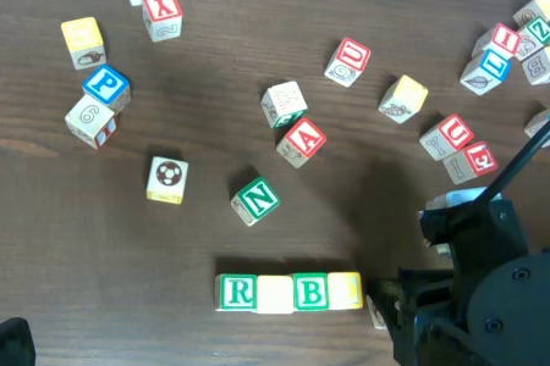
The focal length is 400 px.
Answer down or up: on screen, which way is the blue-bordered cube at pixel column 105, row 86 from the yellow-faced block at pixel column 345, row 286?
up
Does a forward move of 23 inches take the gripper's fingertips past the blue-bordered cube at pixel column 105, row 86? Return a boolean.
true
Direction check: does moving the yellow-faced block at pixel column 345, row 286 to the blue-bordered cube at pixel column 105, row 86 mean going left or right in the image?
left
